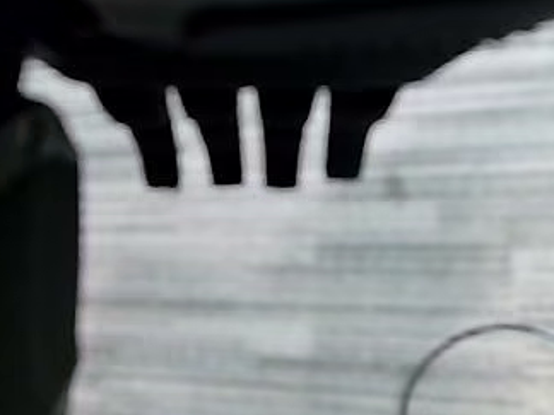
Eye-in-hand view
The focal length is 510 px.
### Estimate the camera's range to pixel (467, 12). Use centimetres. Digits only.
6.0

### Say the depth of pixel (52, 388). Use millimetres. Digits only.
90

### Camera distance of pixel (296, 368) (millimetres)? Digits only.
539

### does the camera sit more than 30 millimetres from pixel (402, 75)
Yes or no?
yes

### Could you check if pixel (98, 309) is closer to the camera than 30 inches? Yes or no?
yes

